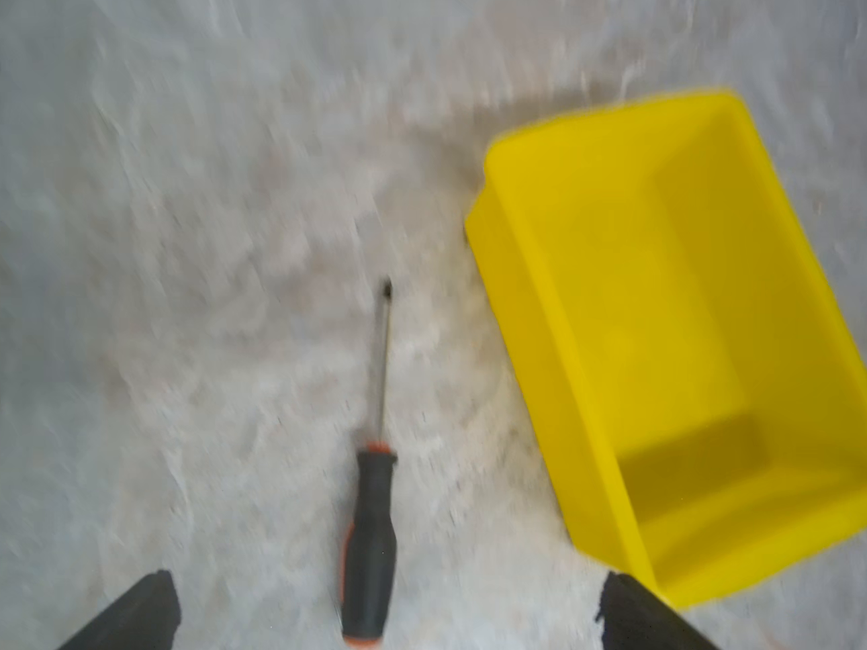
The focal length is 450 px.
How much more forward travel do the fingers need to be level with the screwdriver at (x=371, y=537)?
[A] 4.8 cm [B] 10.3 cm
[B]
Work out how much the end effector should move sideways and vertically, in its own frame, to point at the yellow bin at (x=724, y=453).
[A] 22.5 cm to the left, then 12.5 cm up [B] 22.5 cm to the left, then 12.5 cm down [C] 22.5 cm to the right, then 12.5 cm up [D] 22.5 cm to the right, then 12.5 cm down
[D]
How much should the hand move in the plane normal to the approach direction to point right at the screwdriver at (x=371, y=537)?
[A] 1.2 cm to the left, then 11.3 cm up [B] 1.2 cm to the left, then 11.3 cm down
[B]
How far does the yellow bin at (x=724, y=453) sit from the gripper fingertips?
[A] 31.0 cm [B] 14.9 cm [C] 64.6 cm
[A]
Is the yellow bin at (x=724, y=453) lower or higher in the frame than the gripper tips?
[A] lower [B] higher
[B]
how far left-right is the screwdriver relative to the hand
1.2 cm to the left
